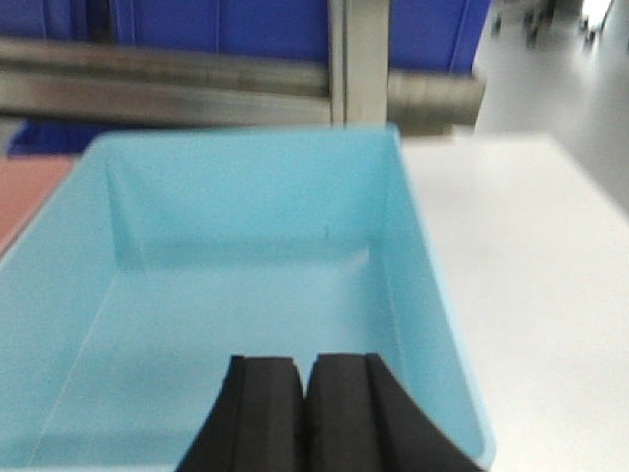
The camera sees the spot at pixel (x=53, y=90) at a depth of 26.5 in.
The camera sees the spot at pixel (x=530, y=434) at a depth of 13.6 in.
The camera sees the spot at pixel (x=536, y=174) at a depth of 23.4 in.
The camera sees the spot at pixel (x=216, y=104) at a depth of 26.6 in.
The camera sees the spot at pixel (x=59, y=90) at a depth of 26.5 in.
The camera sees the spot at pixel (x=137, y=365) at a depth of 15.5 in.
